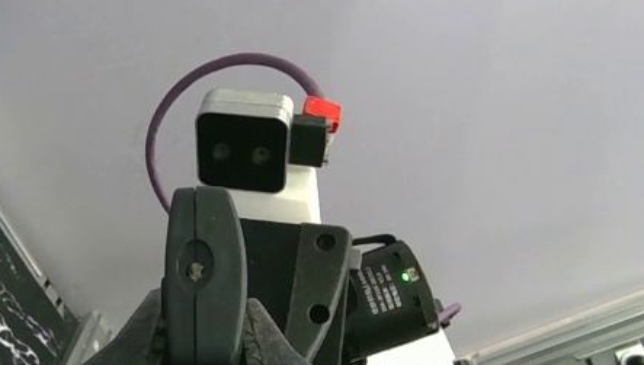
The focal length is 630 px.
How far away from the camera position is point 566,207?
33.29 inches

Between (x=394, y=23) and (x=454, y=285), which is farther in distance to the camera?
(x=454, y=285)

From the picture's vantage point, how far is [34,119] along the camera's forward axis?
0.740 m

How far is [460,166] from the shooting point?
81.3cm

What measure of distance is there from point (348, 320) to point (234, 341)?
252 millimetres

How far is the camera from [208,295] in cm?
10.1

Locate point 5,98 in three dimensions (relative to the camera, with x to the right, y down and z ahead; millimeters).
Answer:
(-387, -105, 727)

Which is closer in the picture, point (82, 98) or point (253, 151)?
point (253, 151)

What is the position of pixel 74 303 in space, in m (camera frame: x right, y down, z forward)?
(-0.342, 0.167, 0.822)

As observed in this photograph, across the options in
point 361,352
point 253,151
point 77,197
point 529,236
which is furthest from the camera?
point 529,236

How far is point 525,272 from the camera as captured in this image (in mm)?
874

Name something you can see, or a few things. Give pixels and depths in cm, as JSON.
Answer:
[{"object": "dark remote control", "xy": [205, 294], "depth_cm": 10.1}]

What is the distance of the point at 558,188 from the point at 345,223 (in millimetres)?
264

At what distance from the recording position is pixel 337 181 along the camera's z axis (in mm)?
804

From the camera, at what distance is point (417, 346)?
532mm

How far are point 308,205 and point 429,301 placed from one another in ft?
0.313

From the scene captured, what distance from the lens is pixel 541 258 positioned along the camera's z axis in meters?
0.868

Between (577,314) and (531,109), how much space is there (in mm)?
302
